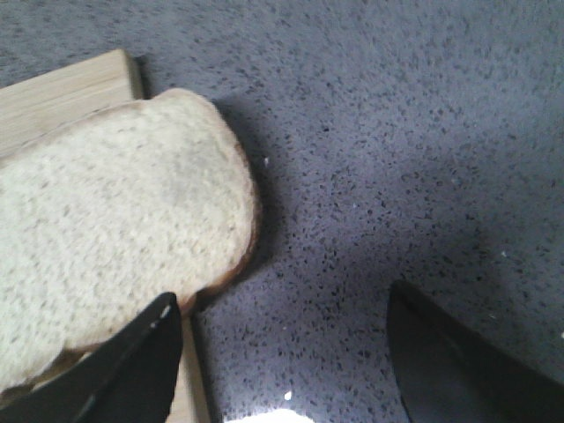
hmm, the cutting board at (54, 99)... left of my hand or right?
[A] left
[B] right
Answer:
A
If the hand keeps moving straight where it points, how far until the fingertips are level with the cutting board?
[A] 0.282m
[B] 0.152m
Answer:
B
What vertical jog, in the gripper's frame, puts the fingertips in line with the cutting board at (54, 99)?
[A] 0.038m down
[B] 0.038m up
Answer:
B
